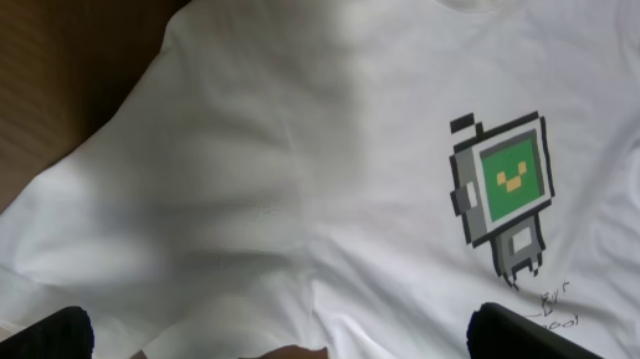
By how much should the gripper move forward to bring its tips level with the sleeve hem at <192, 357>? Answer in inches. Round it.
4 inches.

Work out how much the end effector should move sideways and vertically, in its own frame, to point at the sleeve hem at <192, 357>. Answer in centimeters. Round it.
5 centimeters left, then 12 centimeters down.

